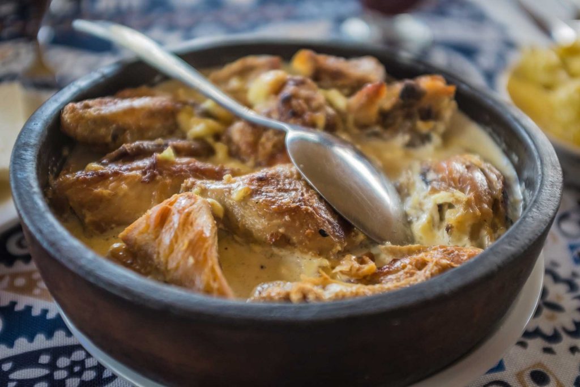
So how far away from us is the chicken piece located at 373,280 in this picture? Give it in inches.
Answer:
About 12.5 in.
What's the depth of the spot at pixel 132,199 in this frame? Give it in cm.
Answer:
34.4 cm from the camera.
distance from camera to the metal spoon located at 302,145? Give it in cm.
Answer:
I'd say 37.3 cm.
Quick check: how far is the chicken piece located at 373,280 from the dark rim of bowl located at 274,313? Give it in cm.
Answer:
It's about 5.8 cm.
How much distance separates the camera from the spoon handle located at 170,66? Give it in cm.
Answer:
The camera is 40.7 cm from the spoon handle located at 170,66.
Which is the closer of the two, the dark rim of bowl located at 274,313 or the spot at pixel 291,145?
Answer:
That's the dark rim of bowl located at 274,313.
